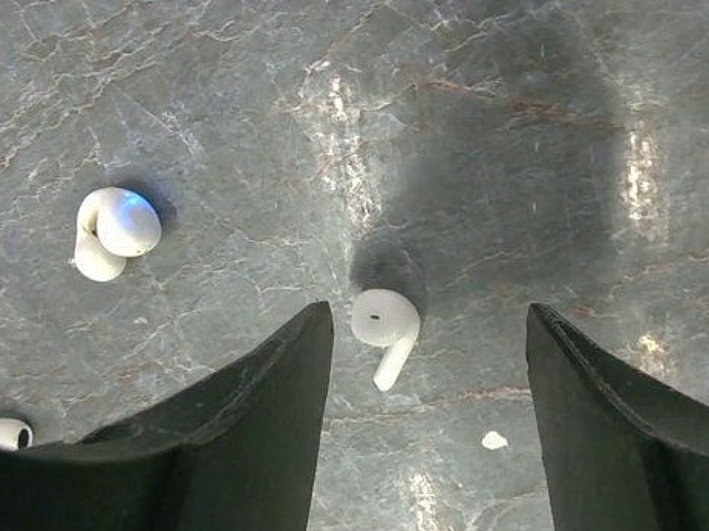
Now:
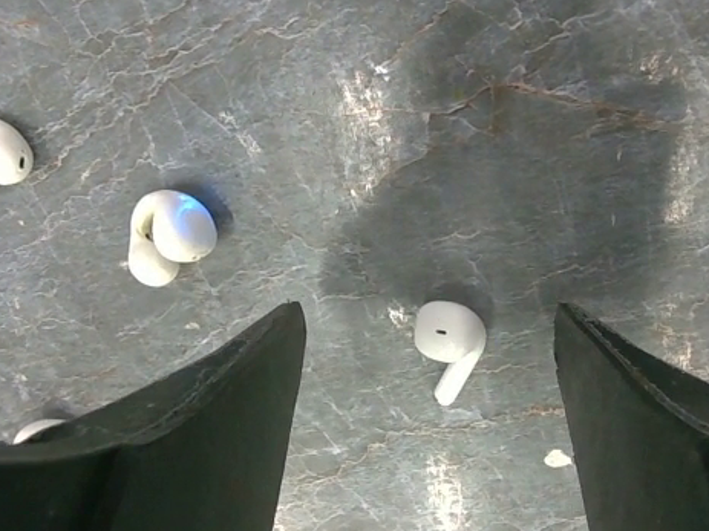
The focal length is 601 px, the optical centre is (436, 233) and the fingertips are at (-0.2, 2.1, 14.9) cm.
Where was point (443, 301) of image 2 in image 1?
[378, 289]
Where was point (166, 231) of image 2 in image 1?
[111, 227]
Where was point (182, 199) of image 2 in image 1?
[127, 196]
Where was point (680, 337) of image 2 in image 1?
[602, 318]
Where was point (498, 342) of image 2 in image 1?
[433, 327]
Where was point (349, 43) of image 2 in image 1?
[283, 45]
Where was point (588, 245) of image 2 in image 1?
[512, 232]
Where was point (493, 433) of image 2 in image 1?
[433, 418]
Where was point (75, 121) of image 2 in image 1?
[22, 122]
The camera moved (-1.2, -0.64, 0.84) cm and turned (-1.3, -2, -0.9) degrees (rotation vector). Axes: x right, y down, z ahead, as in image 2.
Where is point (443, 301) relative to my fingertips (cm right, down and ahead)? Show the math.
Match in image 1: (378, 289)
Lens distortion: small
Without the rotation = (378, 289) rotated by (1.3, 2, 0.9) degrees = (398, 274)
Parallax in x = 398 - 443 = -45 px
Pixels from centre = 398 - 436 = -38 px
Depth = (focal length * move right - pixels from centre * move ahead) / parallax = (601 * (-1.2) - (-38) * 0.84) / (-45) = (-721.2 - (-31.92)) / (-45) = -689.28 / (-45) = 15.3 cm
Right of the camera = (x - centre x) * depth / focal length = (443 - 436) * 15.3 / 601 = 0.2 cm
Down from the camera = (y - centre y) * depth / focal length = (301 - 233) * 15.3 / 601 = 1.7 cm
From the fingertips = (right, down, depth) - fingertips = (0.2, 1.7, 15.3) - (-0.2, 2.1, 14.9) = (0.4, -0.4, 0.4) cm
Between the fingers? maybe
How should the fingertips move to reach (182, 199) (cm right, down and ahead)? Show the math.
Match in image 1: (127, 196)
Lens distortion: small, but the parallax is too slight for a reliable depth
Estimated depth ~ 15.5 cm
Right of the camera = (x - centre x) * depth / focal length = (182 - 436) * 15.5 / 601 = -6.6 cm
Down from the camera = (y - centre y) * depth / focal length = (199 - 233) * 15.5 / 601 = -0.9 cm
From the fingertips = (right, down, depth) - fingertips = (-6.6, -0.9, 15.5) - (-0.2, 2.1, 14.9) = (-6.4, -3.0, 0.6) cm
Between the fingers? no
